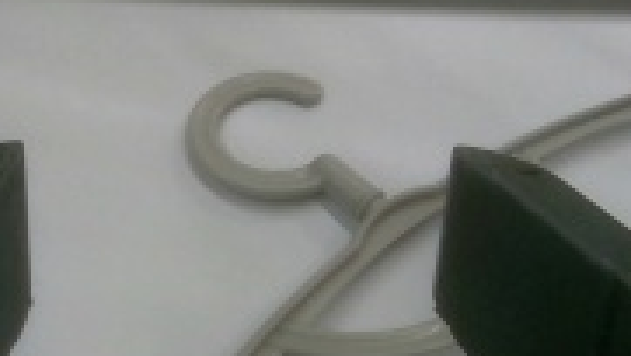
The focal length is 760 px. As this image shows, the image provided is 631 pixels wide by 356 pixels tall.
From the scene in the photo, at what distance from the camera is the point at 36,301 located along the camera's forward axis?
0.237 metres

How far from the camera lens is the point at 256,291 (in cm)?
25.1

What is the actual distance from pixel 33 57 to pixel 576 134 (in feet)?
0.705

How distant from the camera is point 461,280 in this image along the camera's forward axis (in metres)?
0.105

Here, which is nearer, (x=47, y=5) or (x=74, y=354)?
(x=74, y=354)

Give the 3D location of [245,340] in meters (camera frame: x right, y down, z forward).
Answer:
(-0.023, 0.051, 0.240)

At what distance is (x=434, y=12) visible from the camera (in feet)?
1.100

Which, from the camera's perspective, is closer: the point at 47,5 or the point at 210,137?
the point at 210,137

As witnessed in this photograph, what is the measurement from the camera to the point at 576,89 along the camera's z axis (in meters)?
0.325

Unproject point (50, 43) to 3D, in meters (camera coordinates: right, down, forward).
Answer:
(-0.113, -0.058, 0.310)

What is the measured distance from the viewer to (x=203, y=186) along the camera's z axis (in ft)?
0.900

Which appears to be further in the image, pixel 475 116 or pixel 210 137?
pixel 475 116

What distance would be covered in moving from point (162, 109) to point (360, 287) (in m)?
0.104

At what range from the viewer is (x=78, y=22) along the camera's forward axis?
32.0 cm

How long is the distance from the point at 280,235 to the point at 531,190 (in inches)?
6.93

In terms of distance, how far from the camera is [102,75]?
0.302 m

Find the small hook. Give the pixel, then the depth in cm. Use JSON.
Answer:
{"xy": [259, 144], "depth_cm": 28.9}

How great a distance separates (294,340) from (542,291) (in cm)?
15.5
